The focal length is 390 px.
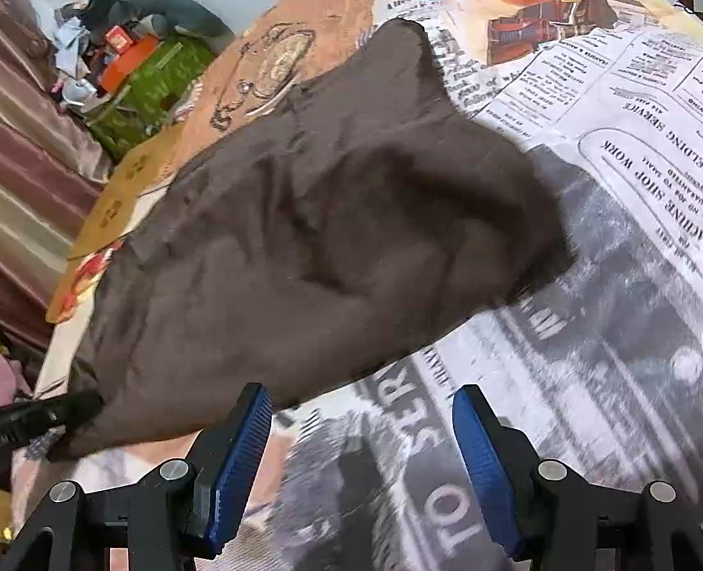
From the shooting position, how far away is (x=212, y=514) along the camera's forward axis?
0.065m

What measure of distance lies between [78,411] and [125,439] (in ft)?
0.150

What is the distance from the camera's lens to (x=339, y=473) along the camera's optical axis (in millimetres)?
144

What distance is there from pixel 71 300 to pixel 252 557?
461 mm

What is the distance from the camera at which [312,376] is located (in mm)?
169

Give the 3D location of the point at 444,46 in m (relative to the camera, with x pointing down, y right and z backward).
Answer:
(-0.179, 0.068, -0.250)

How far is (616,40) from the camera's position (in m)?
0.159

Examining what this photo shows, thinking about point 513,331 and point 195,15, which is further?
point 195,15

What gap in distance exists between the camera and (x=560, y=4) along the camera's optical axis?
31.3cm

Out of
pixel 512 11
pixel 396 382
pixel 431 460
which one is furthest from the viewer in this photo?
pixel 512 11

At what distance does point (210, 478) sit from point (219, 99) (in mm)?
679

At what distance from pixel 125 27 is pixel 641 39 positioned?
1.732 metres

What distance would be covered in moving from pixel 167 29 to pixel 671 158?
1778mm

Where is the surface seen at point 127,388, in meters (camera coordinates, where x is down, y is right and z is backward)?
(0.063, -0.140, -0.211)

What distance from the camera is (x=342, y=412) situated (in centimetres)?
16.3

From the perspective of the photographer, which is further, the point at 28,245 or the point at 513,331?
the point at 28,245

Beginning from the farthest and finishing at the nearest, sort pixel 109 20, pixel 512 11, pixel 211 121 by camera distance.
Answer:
pixel 109 20 → pixel 211 121 → pixel 512 11

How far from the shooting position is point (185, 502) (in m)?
0.068

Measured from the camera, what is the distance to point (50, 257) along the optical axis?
1.349 m

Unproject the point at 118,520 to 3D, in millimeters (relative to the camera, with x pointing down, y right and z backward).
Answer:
(48, -49, -60)

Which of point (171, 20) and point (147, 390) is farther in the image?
point (171, 20)

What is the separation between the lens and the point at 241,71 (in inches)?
23.39

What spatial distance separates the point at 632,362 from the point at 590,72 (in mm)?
158
